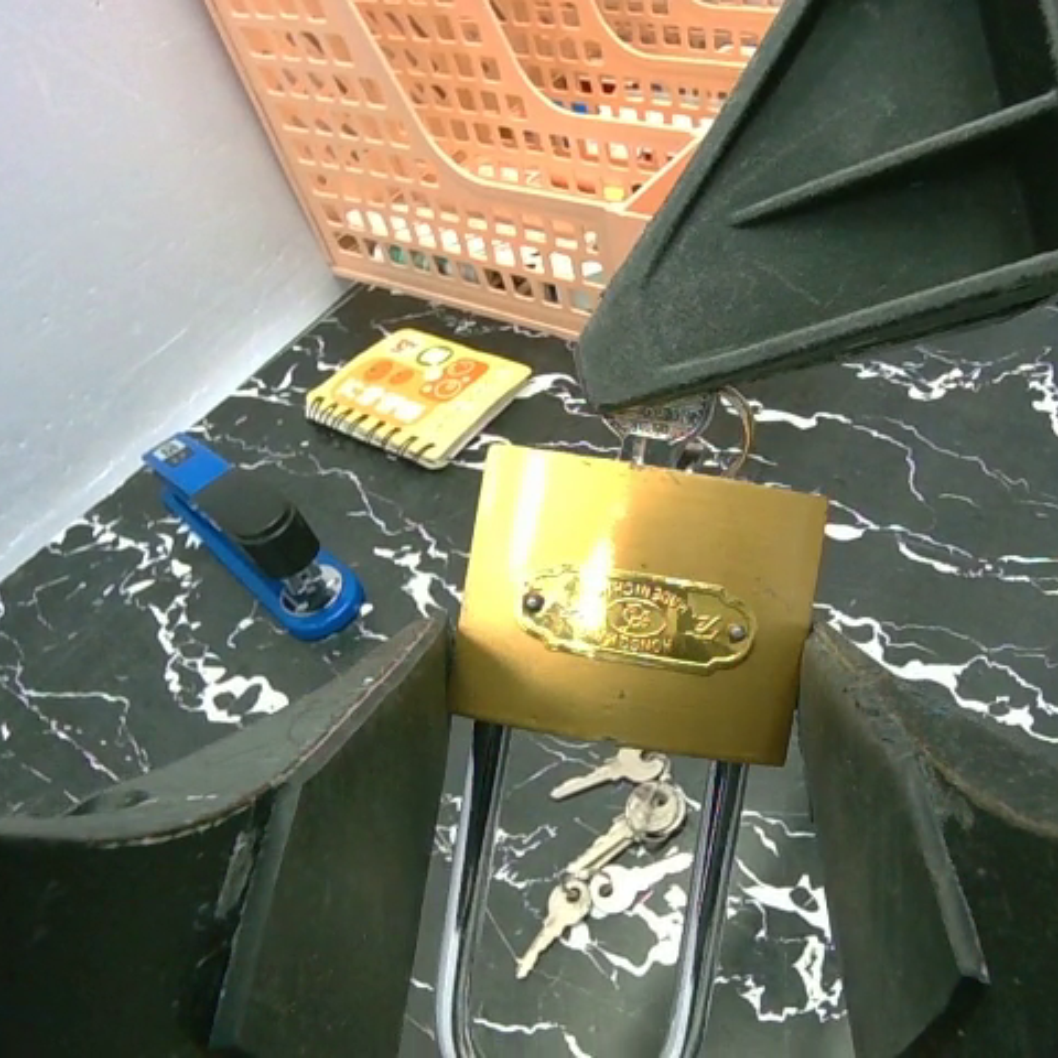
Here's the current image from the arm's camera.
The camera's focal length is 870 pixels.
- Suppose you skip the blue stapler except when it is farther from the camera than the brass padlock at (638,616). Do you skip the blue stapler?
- No
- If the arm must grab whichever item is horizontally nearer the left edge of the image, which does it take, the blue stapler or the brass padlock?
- The blue stapler
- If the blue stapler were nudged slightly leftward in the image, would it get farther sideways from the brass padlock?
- Yes
